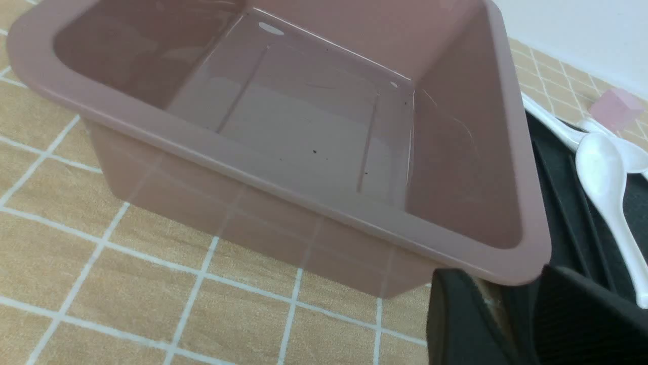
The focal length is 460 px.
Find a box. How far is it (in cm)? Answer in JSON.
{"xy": [304, 203], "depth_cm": 15.9}
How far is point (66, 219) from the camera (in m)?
0.21
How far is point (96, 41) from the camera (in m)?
0.20
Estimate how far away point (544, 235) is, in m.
0.19
